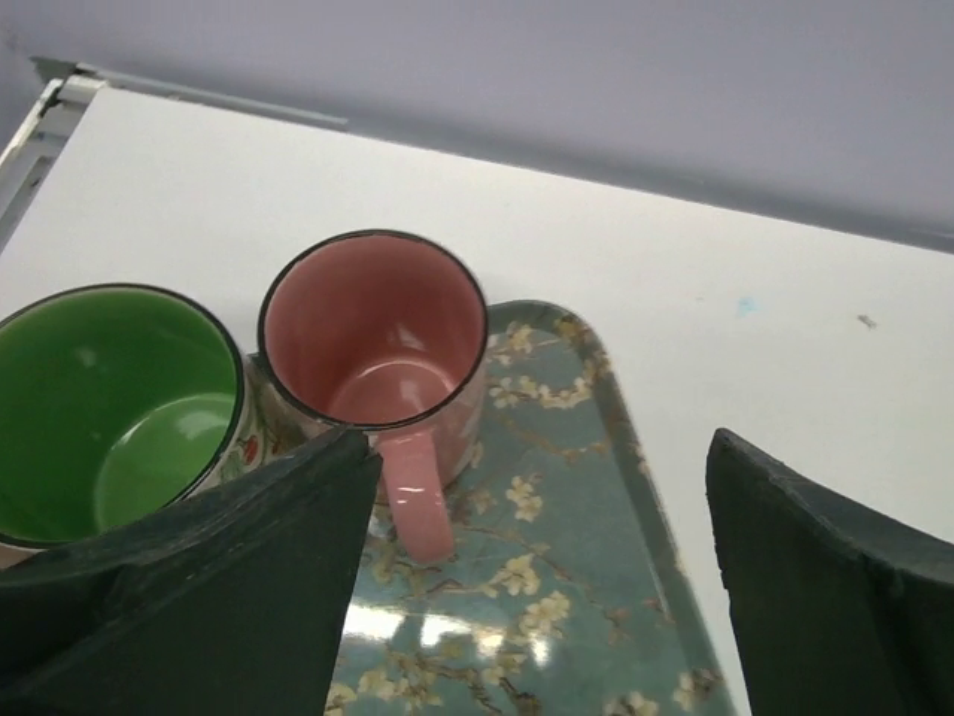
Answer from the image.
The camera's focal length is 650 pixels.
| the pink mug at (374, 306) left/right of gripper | left |
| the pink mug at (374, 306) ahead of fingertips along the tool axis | 126 mm |
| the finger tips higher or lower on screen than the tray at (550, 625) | higher |
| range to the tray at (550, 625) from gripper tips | 203 mm |
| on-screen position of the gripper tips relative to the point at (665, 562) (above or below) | above |
